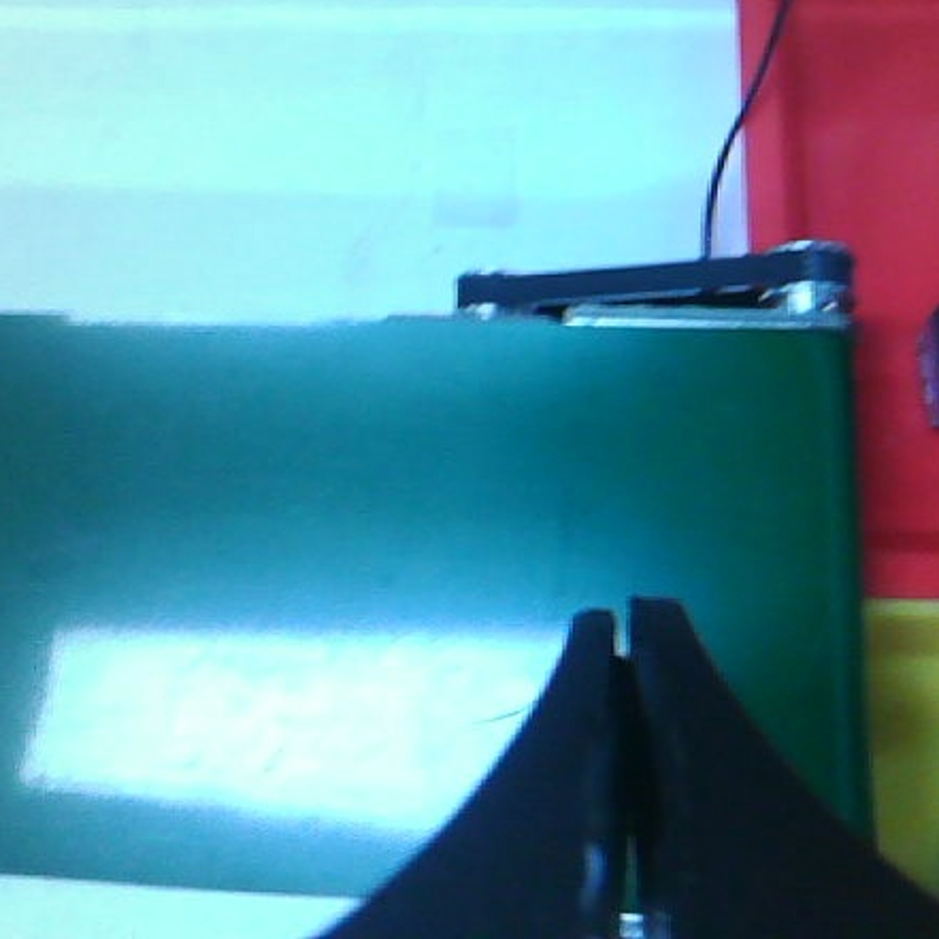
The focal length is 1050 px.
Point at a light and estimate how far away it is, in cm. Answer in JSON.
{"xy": [335, 727], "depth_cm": 26.0}
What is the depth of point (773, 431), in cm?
27.7
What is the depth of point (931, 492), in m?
0.339
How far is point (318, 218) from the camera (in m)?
0.381
